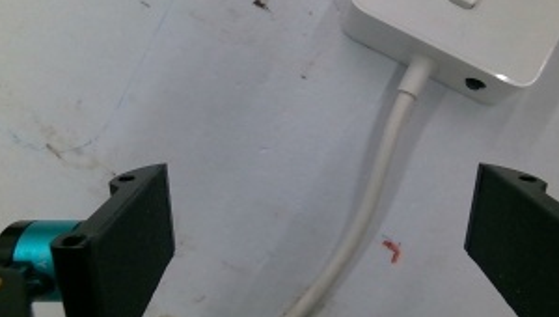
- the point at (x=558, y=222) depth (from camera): 0.08 metres
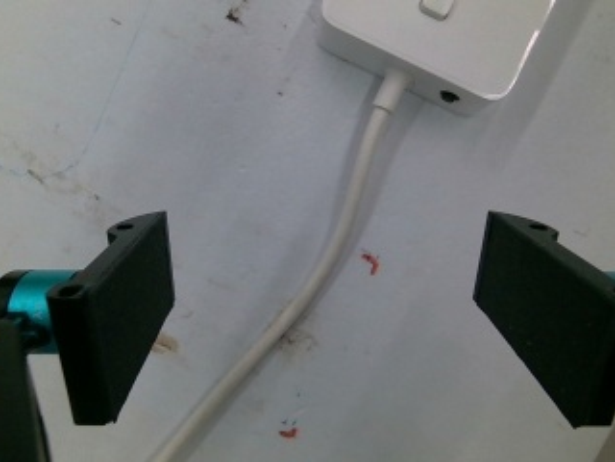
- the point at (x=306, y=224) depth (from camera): 0.21 metres
